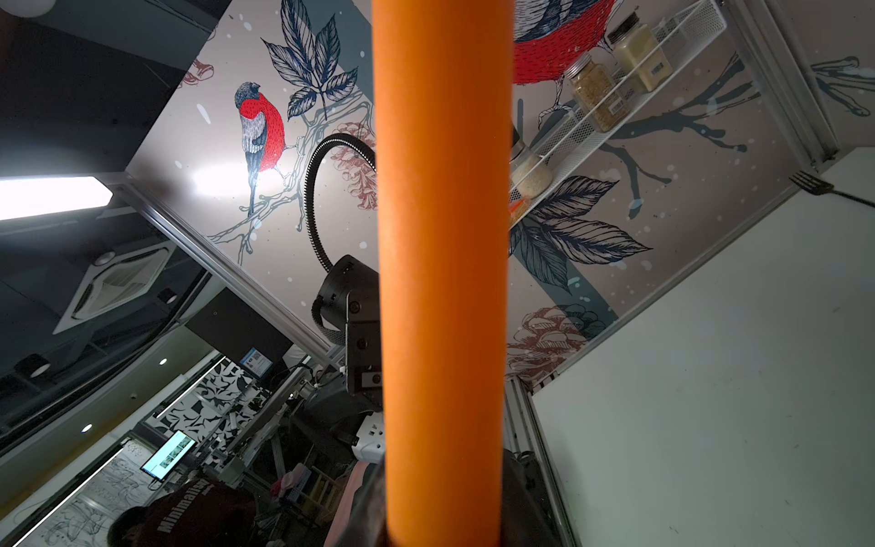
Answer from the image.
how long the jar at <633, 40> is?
It comes to about 10.5 centimeters.
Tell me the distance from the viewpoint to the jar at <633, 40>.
Around 46.5 centimeters.
